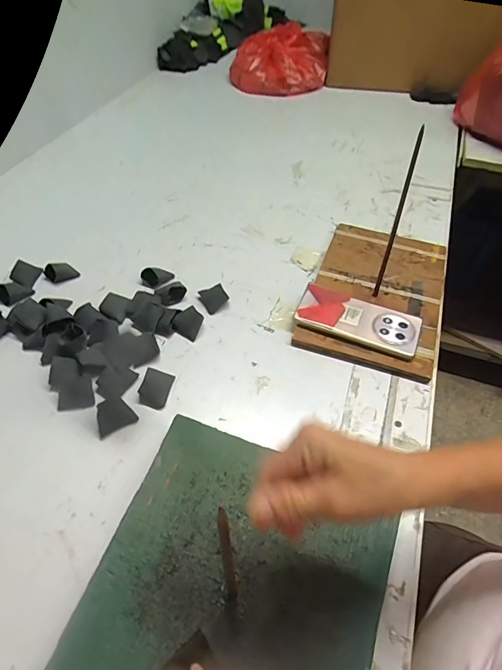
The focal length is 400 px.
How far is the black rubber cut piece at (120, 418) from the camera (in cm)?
46.1
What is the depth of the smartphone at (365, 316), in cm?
53.9
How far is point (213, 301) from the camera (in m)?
0.57
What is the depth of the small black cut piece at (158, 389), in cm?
48.4
